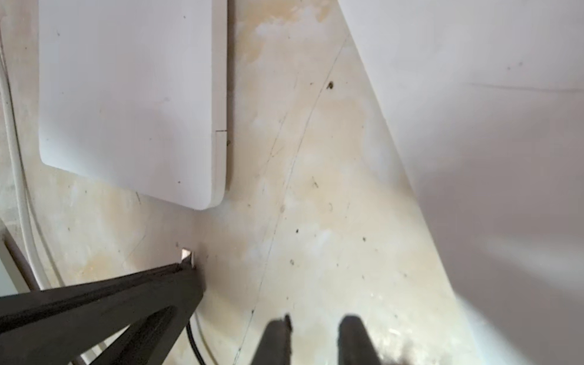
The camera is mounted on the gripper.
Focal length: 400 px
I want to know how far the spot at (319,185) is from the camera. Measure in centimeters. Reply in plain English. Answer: The spot at (319,185) is at a depth of 15.3 cm.
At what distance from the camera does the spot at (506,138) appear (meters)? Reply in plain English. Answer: The spot at (506,138) is at a depth of 0.096 m.
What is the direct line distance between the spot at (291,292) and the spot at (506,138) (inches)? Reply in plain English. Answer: From the spot at (291,292) to the spot at (506,138) it is 4.1 in.
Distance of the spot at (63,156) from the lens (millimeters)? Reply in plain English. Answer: The distance from the camera to the spot at (63,156) is 284 mm.
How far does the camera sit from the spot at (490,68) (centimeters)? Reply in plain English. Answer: The range from the camera to the spot at (490,68) is 9.6 cm.
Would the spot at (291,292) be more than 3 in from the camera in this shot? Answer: Yep.
